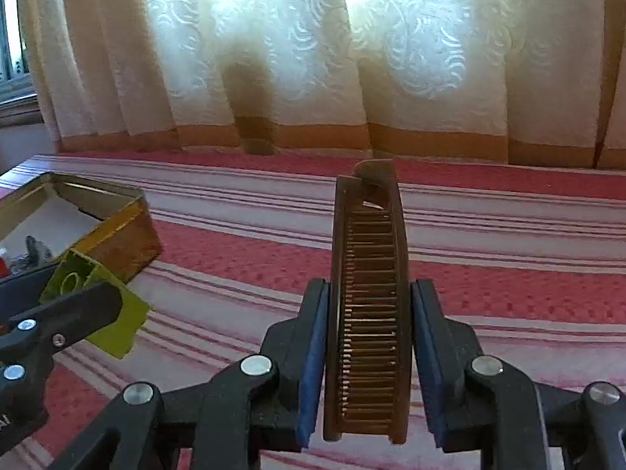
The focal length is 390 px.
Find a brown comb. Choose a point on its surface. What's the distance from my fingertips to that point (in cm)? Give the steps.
Where the fingertips would meet: pixel (370, 297), depth ≈ 12.9 cm
Brown comb: pixel (369, 292), depth ≈ 11.6 cm
Ahead = object depth - fingertip depth = 11.6 - 12.9 = -1.3 cm
Right of the fingertips ≈ 0.0 cm
Down from the fingertips ≈ -0.5 cm
Total distance = √(ahead² + right² + down²) = √((-1.3)² + 0.0² + (-0.5)²) = 1.4 cm
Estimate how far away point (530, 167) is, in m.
0.399
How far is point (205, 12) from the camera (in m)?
0.396
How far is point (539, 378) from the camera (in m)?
0.174
